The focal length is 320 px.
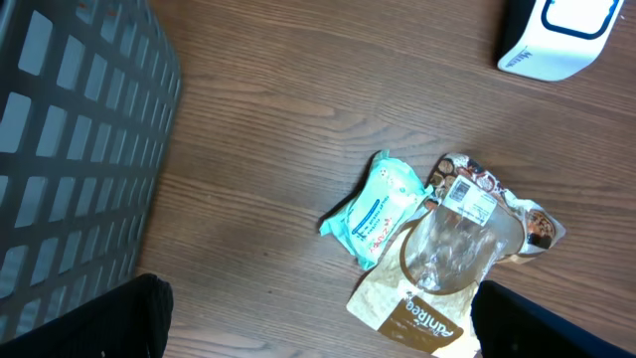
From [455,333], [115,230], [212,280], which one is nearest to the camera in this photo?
[115,230]

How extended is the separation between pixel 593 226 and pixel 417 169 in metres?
0.240

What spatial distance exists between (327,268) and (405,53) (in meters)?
0.278

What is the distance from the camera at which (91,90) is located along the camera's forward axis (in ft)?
0.636

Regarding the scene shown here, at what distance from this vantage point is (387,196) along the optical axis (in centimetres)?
35.7

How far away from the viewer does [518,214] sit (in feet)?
1.170

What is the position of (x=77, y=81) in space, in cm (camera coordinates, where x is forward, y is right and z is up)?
(17.8, -13.5, 5.5)

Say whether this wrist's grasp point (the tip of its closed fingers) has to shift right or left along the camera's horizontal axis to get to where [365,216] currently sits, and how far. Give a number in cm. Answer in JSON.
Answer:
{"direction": "right", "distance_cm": 5.0}

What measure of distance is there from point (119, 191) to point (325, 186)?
20.9cm

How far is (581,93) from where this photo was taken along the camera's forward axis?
41.1 centimetres

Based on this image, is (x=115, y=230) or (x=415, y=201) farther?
(x=415, y=201)

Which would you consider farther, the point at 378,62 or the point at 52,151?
the point at 378,62

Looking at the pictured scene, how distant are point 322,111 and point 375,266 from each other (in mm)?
193

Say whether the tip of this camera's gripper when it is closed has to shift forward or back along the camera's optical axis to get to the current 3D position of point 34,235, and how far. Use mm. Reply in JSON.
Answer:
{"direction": "forward", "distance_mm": 78}

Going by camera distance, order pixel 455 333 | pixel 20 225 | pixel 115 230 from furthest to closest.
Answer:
1. pixel 455 333
2. pixel 115 230
3. pixel 20 225

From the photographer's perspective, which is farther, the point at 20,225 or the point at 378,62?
the point at 378,62

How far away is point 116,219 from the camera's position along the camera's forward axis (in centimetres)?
27.8

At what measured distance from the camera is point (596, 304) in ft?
1.320

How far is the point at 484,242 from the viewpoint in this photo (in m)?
0.351

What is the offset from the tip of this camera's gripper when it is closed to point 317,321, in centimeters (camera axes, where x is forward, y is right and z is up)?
(28.4, -0.2, -13.3)

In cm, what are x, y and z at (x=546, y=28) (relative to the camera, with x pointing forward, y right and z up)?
(34.0, 24.1, 16.2)

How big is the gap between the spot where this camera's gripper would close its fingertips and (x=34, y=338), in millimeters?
63

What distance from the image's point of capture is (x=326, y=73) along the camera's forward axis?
389mm

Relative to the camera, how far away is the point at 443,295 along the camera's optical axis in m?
0.352

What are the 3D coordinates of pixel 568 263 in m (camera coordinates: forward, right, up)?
(0.402, 0.314, -0.104)

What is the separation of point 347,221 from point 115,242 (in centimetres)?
22.4

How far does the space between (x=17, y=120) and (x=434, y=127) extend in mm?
376
